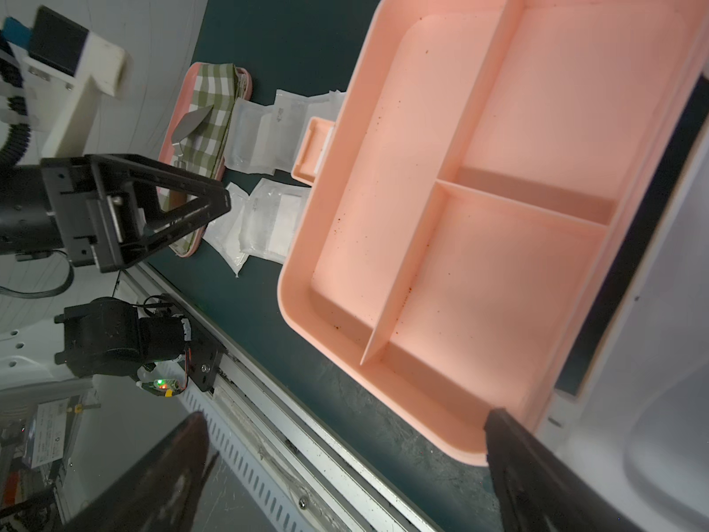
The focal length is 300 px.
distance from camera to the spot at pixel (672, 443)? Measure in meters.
0.124 meters
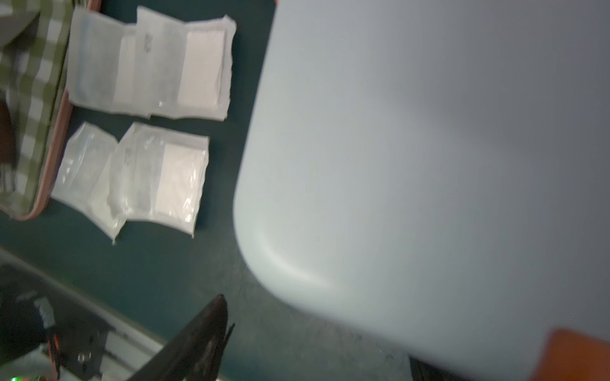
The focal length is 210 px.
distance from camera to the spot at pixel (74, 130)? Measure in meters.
0.277 meters
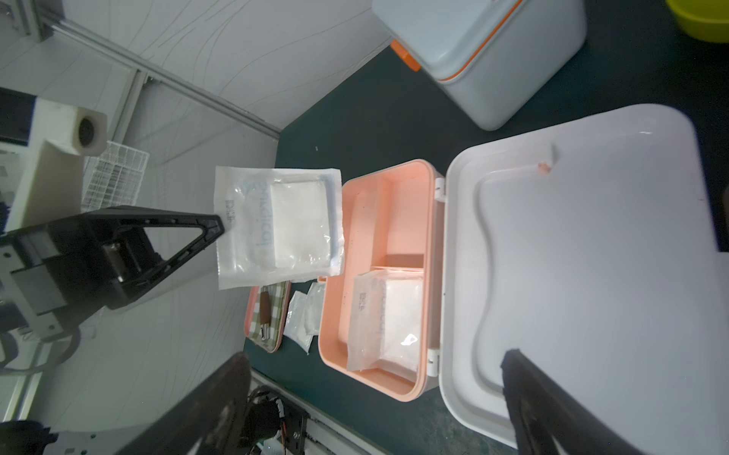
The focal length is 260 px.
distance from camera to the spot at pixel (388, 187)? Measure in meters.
0.327 meters
